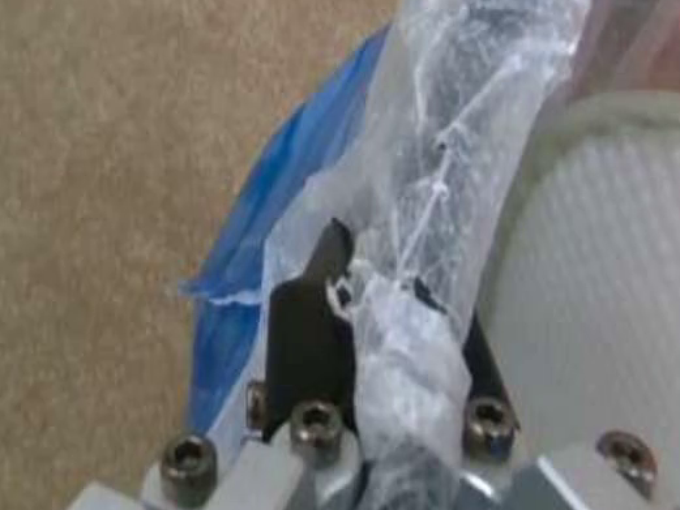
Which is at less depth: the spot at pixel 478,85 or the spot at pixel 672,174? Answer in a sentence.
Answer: It's the spot at pixel 478,85.
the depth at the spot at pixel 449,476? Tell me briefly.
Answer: Looks like 3.7 inches.
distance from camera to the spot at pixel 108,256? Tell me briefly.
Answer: Roughly 14.8 inches from the viewpoint.
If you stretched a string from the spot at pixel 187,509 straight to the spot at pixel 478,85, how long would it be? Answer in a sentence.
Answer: My estimate is 2.7 inches.
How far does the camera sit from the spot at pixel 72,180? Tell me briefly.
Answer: Maybe 15.2 inches.
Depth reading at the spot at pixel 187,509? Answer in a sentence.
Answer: The spot at pixel 187,509 sits about 3.5 inches away.
